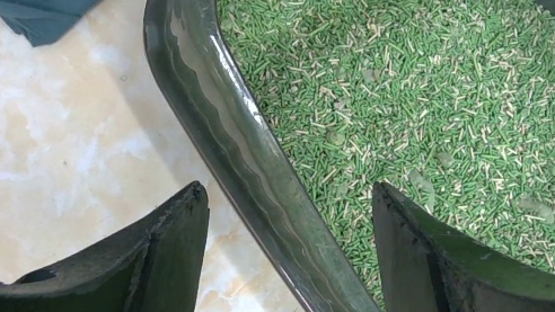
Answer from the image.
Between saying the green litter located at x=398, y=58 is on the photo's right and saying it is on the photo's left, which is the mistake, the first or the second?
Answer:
the second
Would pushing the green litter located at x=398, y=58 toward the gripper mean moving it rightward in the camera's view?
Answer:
no
